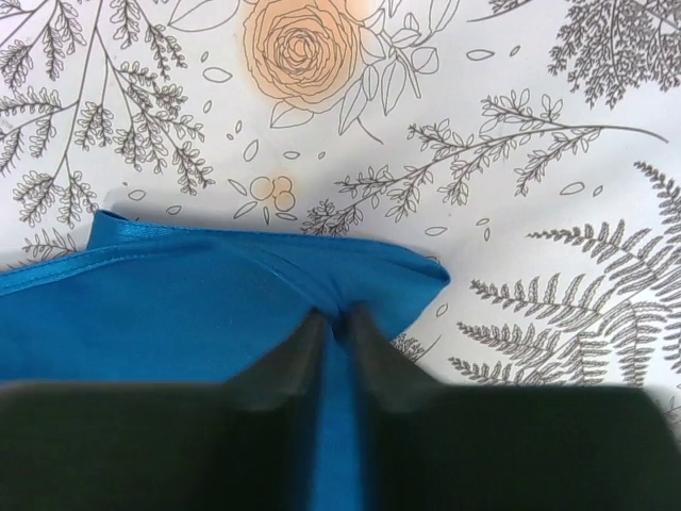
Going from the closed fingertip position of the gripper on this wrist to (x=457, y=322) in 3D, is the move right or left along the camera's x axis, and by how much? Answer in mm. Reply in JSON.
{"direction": "right", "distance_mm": 51}

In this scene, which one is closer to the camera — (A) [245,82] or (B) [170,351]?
(A) [245,82]

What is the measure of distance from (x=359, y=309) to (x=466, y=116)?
0.252 feet

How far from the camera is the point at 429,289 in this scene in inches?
6.57

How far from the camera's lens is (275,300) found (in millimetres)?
170

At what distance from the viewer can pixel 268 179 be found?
0.517ft

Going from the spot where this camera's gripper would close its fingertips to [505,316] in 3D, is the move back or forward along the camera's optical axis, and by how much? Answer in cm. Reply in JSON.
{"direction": "forward", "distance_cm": 2.5}

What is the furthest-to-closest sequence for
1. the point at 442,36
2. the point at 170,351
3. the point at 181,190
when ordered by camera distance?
the point at 170,351, the point at 181,190, the point at 442,36

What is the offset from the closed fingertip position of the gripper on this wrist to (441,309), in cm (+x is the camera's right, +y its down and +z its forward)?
(4.3, 0.1, 2.5)

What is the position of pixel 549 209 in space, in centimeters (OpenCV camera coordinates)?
(7.9, -1.9, 15.6)

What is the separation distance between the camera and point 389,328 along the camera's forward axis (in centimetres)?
17.3

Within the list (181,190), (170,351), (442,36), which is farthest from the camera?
(170,351)

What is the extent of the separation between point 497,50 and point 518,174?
43mm

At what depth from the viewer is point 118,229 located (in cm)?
16.3

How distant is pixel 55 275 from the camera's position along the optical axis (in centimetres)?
17.2

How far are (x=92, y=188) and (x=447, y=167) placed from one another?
137 millimetres

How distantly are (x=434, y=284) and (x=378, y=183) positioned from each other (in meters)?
0.046

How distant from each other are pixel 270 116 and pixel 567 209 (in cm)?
11.5

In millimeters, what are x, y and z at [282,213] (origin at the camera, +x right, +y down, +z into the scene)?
(-23, -18, 162)

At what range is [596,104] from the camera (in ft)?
0.465

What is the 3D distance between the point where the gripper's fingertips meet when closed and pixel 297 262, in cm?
2.7

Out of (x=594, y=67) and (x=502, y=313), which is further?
(x=502, y=313)

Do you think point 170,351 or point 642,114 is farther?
point 170,351

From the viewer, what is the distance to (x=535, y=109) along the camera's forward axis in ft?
0.470

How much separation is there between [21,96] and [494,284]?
19.2 cm

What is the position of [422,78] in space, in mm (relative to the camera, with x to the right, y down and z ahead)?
(28, -62, 142)

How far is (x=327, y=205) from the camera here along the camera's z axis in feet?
0.526
